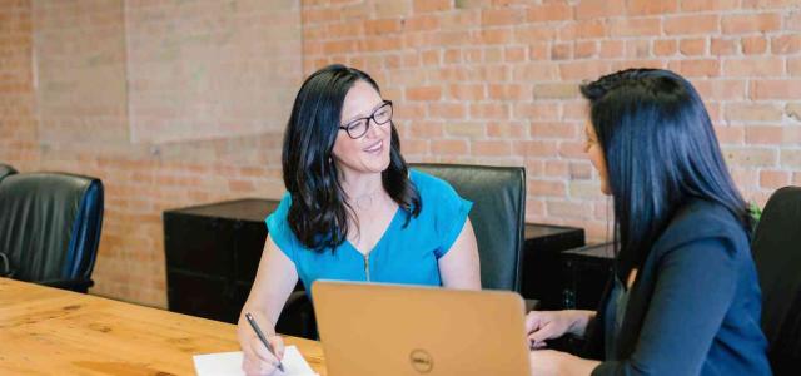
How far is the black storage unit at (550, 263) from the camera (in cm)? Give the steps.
Endpoints: (551, 224), (552, 309)
Real size ≈ 28.4 cm
Size in pixels = √((552 − 551)² + (309 − 224)²) = 85 px
Focal length ≈ 1020 px
Distance = focal length × real size ÷ size in pixels = 1020 × 28.4 ÷ 85 = 340.8 cm
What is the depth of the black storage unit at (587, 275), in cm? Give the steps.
Endpoints: (587, 245), (587, 309)
Real size ≈ 19.7 cm
Size in pixels = 309 − 245 = 64 px
Distance = focal length × real size ÷ size in pixels = 1020 × 19.7 ÷ 64 = 314.0 cm
